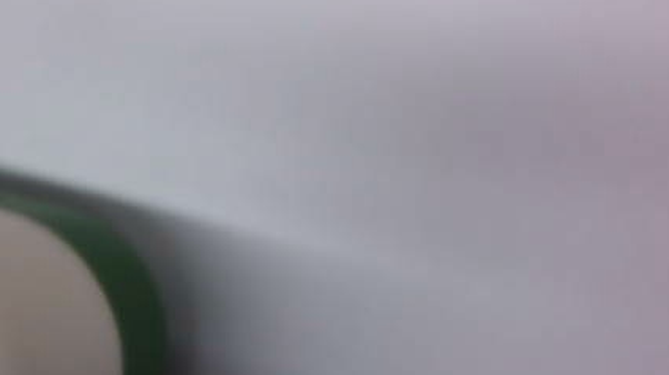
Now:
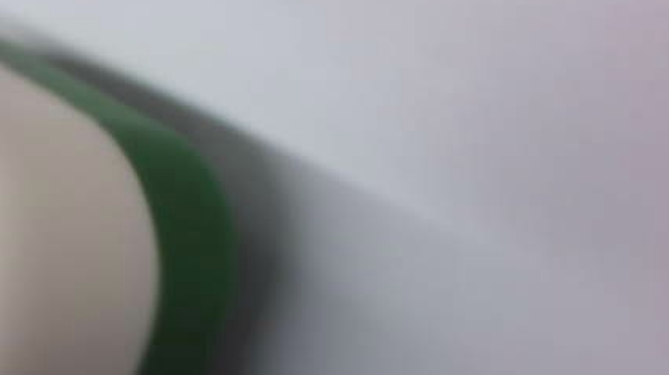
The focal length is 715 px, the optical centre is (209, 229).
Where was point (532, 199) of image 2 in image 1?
out of view
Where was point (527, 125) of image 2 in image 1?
out of view
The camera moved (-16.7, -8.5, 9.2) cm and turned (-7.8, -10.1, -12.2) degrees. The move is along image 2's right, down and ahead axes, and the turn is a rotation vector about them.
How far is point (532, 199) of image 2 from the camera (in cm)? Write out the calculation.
Same point in image 1: out of view, so can't triangulate
Depth ≈ 10.3 cm
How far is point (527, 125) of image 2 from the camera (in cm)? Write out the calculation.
Same point in image 1: out of view, so can't triangulate
Depth ≈ 10.3 cm
